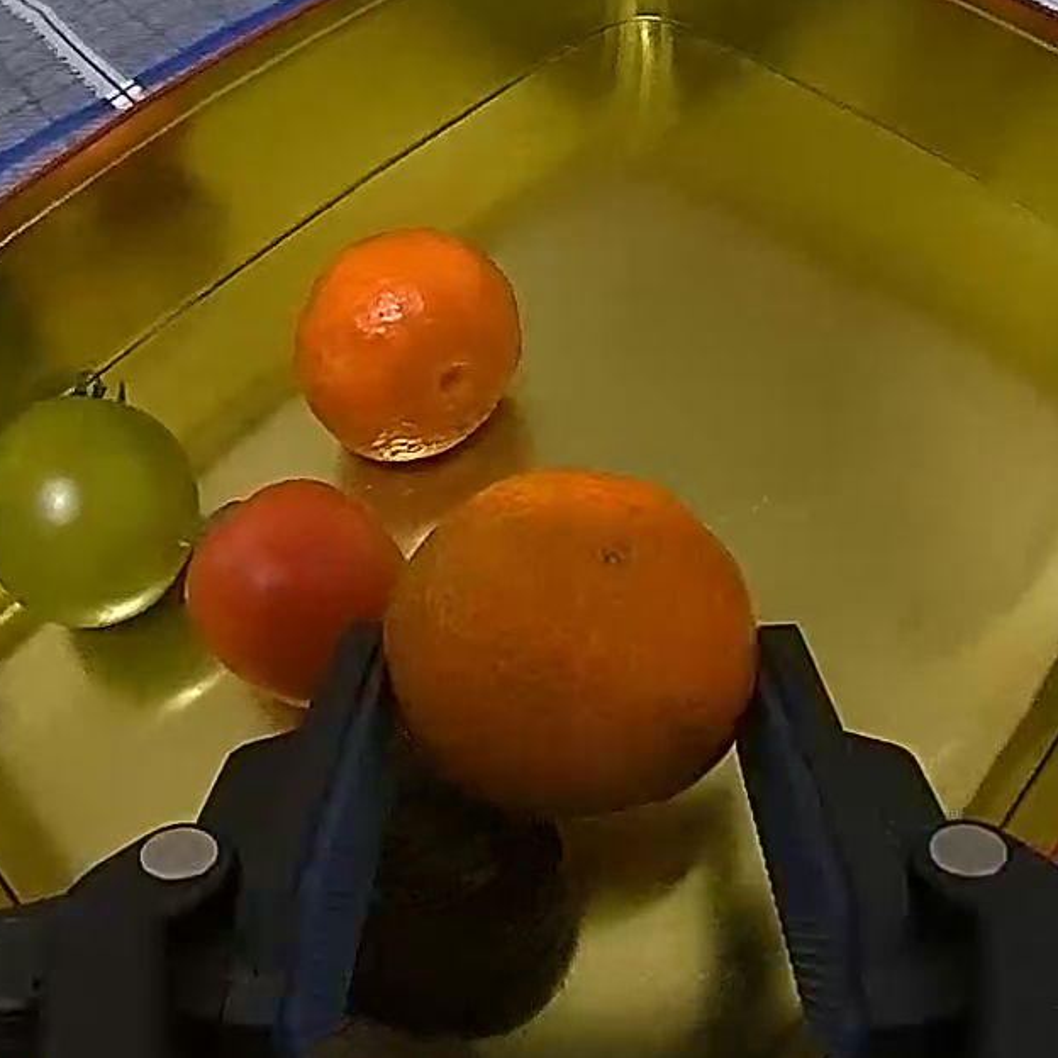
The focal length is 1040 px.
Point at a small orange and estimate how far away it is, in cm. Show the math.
Position in the image: (567, 629)
Endpoints: (385, 642), (755, 642)
Size in pixels = 755 - 385 = 370 px
Physical size ≈ 3.8 cm
Distance from the camera = focal length · physical size / size in pixels = 1040 · 3.8 / 370 = 10.7 cm
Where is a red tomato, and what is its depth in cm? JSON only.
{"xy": [294, 562], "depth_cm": 13.8}
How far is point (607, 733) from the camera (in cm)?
9.8
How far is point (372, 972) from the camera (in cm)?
10.7
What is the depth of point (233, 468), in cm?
18.0
